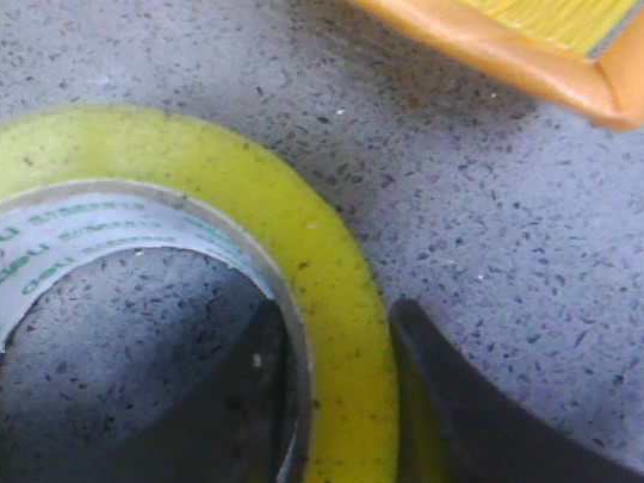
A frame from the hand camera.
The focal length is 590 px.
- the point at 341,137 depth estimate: 16.6 cm
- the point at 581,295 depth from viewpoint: 15.6 cm
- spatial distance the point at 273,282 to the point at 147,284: 6.4 cm
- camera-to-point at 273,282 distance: 10.4 cm
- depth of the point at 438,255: 15.8 cm
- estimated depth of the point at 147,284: 15.6 cm
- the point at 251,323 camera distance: 10.1 cm
